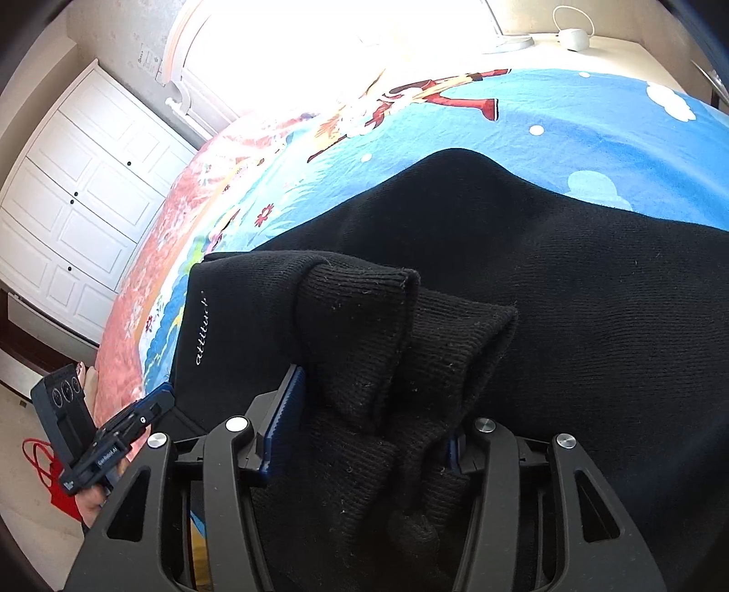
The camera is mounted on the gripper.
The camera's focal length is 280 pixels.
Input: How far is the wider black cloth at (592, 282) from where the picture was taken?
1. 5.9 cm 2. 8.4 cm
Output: 2
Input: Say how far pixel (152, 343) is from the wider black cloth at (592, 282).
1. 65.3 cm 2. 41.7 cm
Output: 1
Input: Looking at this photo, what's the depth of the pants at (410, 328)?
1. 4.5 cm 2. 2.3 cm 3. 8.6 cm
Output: 3
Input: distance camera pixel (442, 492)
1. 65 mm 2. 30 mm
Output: 1
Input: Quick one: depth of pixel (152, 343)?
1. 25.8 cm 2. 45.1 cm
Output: 2
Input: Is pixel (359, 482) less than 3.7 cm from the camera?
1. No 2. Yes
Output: 1
